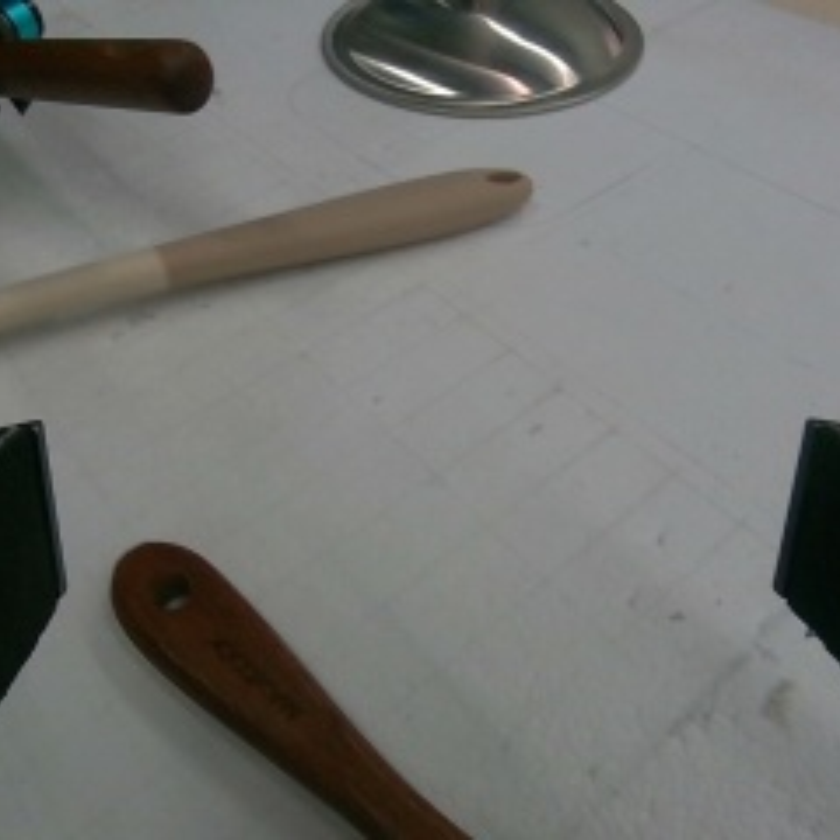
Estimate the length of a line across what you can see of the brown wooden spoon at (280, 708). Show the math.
Actual size ~ 1.7 cm
Edge pixels: (248, 741), (313, 677)
Size in pixels = sqrt((313 - 248)**2 + (741 - 677)**2) = 91 px
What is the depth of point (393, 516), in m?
0.191
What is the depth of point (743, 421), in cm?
20.2
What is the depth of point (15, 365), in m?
0.232
